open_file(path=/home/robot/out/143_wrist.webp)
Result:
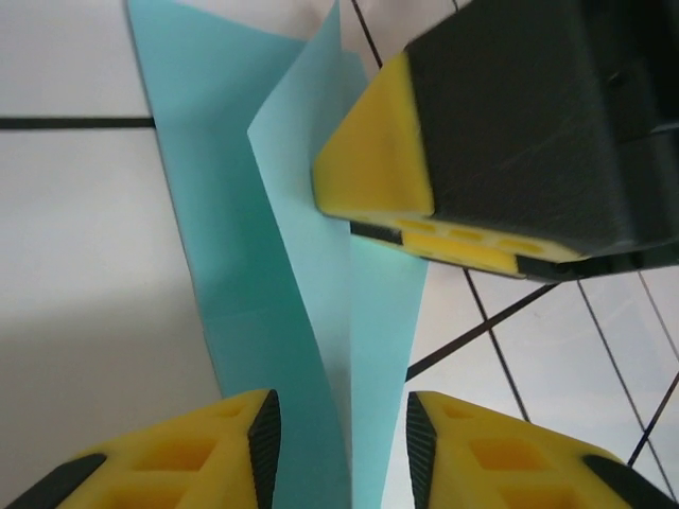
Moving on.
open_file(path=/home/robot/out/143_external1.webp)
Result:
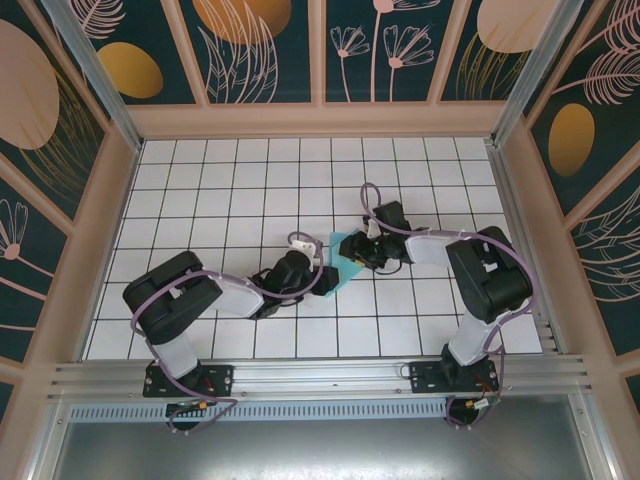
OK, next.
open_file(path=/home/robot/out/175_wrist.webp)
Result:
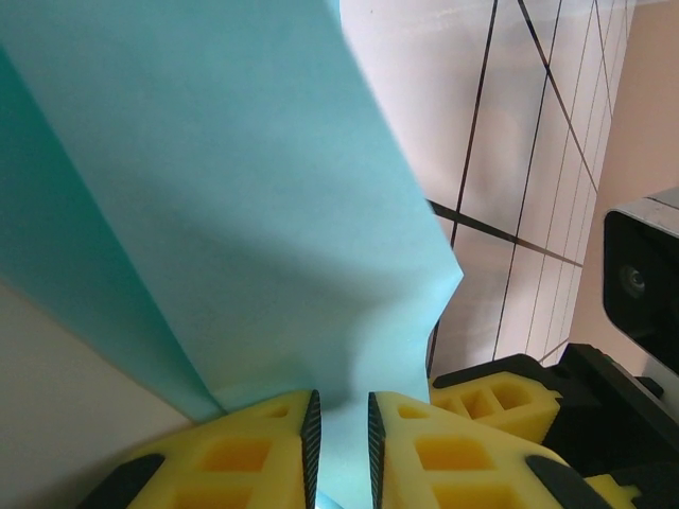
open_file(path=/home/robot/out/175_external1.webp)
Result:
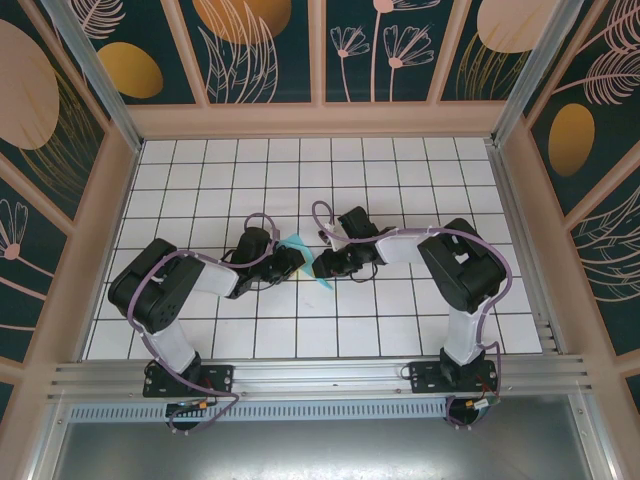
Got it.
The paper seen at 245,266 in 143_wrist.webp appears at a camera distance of 12.4 cm.
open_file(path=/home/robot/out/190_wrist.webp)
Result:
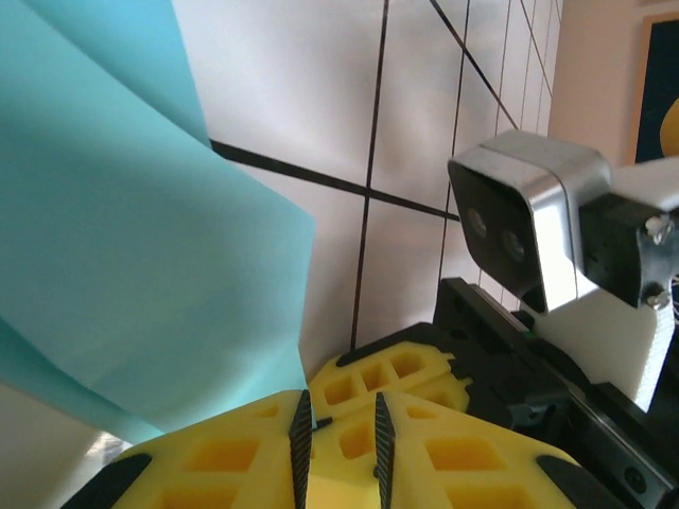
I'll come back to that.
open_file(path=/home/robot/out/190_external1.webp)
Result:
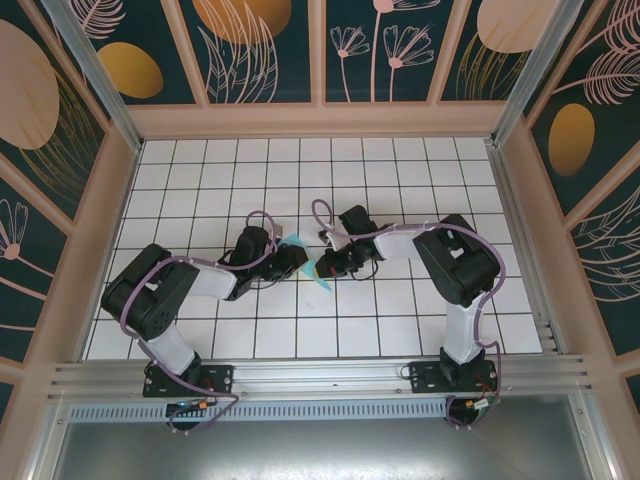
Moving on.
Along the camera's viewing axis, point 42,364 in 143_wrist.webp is 9.0 cm out.
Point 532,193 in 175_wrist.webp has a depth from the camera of 25.8 cm.
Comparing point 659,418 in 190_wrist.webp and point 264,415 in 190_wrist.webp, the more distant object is point 659,418 in 190_wrist.webp.
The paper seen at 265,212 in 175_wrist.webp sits 7.9 cm from the camera.
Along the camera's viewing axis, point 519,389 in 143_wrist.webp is 18.2 cm out.
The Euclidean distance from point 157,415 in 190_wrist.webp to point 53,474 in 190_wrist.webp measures 2.2 cm.
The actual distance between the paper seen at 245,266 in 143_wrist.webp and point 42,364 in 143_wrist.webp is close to 5.4 cm.
